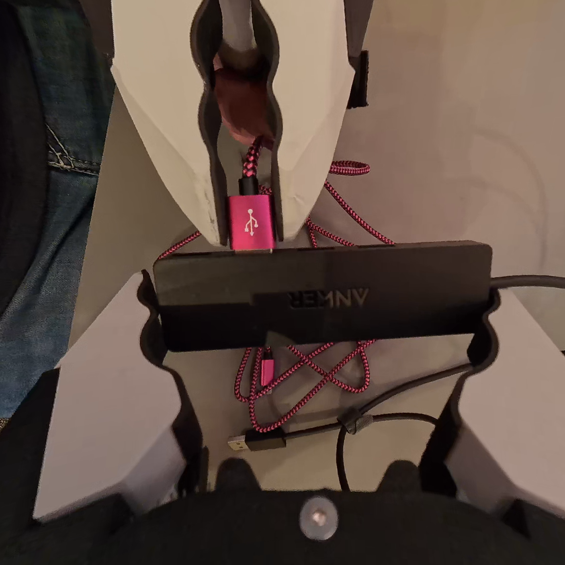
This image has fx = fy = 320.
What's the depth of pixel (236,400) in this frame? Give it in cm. 22.9 cm.
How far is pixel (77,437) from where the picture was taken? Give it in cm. 6.8 cm.
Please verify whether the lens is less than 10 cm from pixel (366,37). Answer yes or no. No.
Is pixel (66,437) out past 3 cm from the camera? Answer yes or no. Yes.
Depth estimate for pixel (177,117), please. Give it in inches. 3.8 in.
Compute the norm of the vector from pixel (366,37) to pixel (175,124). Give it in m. 0.235 m.
